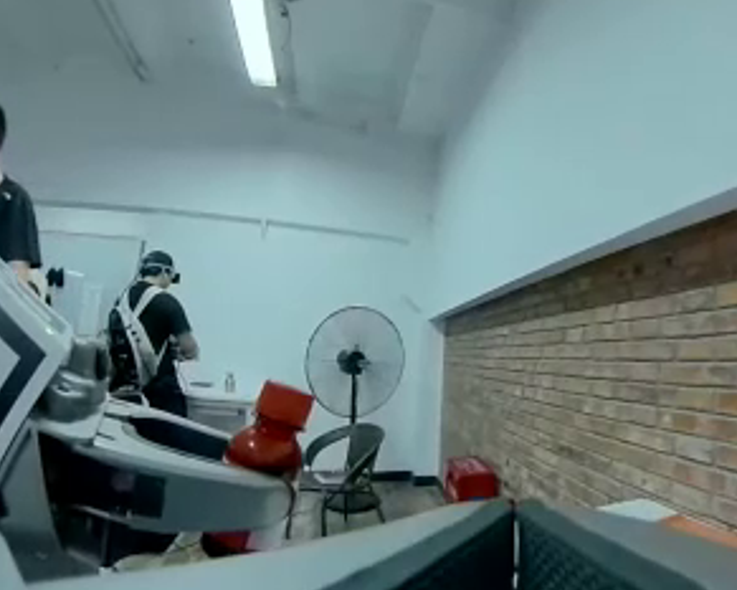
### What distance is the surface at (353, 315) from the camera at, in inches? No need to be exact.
Approx. 108 in.

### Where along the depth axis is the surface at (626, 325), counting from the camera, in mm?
Approx. 863 mm.

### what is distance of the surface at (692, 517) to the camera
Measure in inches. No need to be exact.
Approx. 21 in.

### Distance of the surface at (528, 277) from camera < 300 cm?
Yes.

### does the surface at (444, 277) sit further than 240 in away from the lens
No.

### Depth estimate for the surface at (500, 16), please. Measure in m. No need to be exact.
Approx. 1.77 m.

